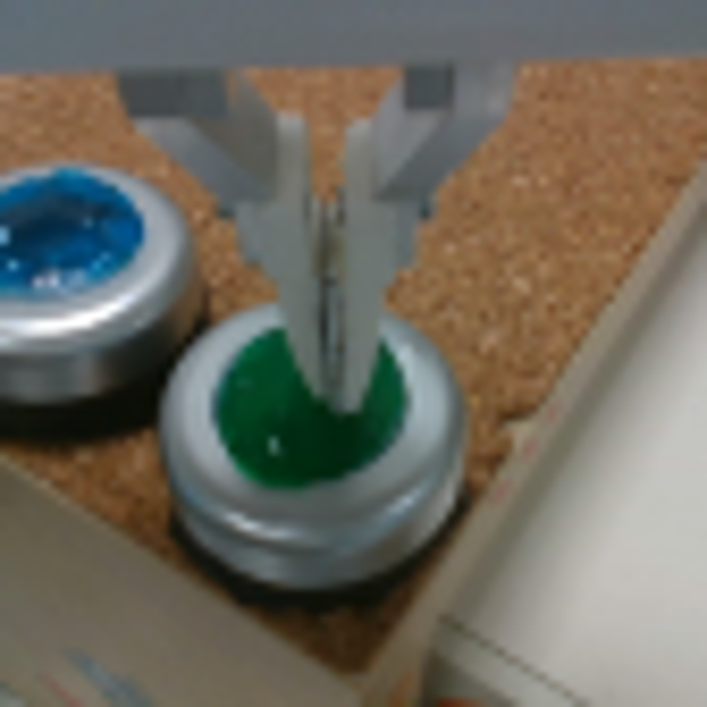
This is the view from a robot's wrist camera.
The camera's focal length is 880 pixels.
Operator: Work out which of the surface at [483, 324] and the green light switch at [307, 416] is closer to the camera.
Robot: green light switch at [307, 416]
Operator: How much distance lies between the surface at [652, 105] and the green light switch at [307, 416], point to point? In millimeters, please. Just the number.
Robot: 202
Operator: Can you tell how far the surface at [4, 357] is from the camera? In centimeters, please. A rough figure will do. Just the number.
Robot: 20
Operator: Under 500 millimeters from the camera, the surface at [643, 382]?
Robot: Yes
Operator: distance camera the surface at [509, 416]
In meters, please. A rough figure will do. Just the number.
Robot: 0.23
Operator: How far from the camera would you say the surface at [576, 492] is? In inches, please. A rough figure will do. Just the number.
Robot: 13
